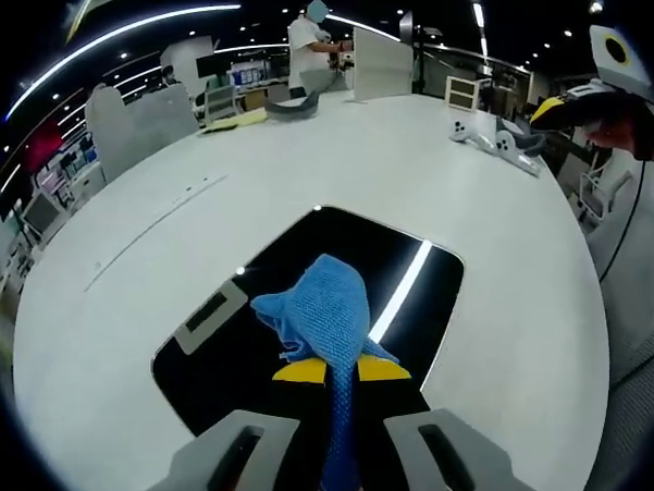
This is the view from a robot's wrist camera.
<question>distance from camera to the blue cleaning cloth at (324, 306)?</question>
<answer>11.6 cm</answer>
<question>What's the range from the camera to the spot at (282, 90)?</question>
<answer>374.7 cm</answer>
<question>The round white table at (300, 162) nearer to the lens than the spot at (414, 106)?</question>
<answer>yes</answer>
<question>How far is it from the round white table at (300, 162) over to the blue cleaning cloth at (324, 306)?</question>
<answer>28.7 cm</answer>
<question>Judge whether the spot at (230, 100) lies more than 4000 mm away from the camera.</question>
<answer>no</answer>
